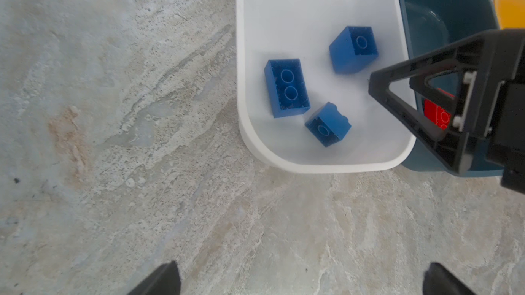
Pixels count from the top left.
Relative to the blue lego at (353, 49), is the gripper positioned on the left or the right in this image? Left
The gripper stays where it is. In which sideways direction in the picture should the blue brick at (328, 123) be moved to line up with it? Left
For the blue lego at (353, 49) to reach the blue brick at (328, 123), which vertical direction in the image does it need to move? Down
